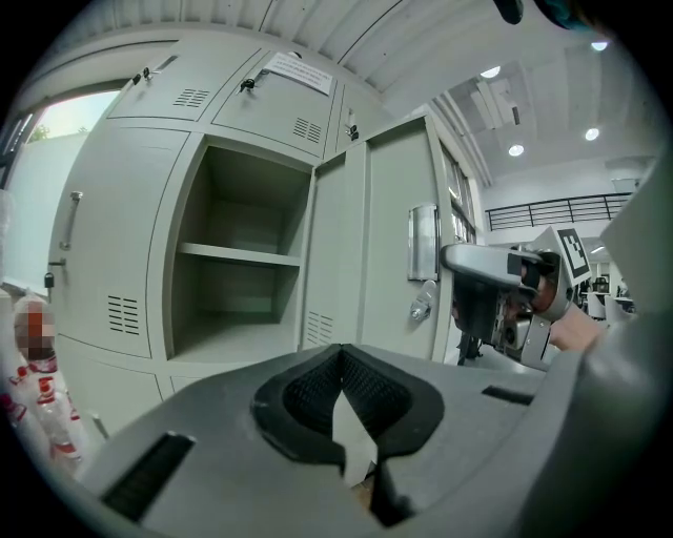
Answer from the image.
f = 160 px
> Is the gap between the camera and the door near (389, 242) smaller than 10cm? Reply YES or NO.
NO.
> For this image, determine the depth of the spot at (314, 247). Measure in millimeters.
319
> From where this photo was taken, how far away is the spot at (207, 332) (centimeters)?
32.5
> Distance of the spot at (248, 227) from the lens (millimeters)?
605
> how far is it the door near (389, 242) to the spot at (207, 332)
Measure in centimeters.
46.8
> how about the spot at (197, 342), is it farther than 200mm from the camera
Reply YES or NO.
YES.
